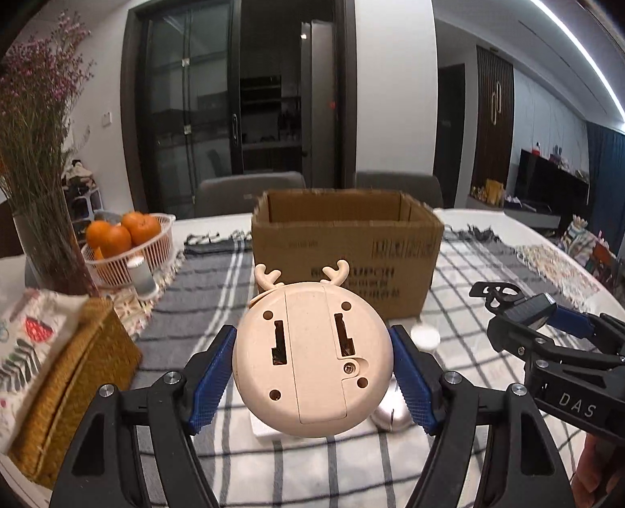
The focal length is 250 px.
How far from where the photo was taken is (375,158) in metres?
1.502

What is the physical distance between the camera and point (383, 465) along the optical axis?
0.162 meters

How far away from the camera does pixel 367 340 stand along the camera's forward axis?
93 millimetres

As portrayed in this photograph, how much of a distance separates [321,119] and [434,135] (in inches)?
31.66

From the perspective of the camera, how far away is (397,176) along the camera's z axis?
840 millimetres

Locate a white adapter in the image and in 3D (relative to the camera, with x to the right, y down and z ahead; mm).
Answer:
(260, 428), at (-48, 160, 184)

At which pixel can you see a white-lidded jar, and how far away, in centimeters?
(425, 338), 25.8 centimeters

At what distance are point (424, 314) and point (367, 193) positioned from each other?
21.1 centimetres

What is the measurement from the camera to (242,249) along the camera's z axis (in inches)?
21.19

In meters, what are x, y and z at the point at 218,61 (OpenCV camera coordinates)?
(-0.598, -1.242, 1.154)

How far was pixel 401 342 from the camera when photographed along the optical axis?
0.314ft

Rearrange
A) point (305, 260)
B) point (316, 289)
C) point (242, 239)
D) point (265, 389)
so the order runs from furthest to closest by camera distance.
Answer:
point (242, 239)
point (305, 260)
point (316, 289)
point (265, 389)

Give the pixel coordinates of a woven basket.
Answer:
(72, 378)

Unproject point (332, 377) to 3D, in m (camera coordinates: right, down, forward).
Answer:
(0.007, 0.045, 0.084)

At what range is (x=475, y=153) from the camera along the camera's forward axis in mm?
2260

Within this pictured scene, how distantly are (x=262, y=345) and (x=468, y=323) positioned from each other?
355mm

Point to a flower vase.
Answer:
(52, 248)

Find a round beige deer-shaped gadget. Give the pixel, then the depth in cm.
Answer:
[311, 357], 8.8 cm

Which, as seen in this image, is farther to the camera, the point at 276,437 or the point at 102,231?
the point at 102,231

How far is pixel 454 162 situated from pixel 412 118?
1843 millimetres

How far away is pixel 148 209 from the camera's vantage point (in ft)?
5.086

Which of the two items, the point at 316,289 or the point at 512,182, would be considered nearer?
the point at 316,289

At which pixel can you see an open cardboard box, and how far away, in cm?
[347, 248], 27.0 cm
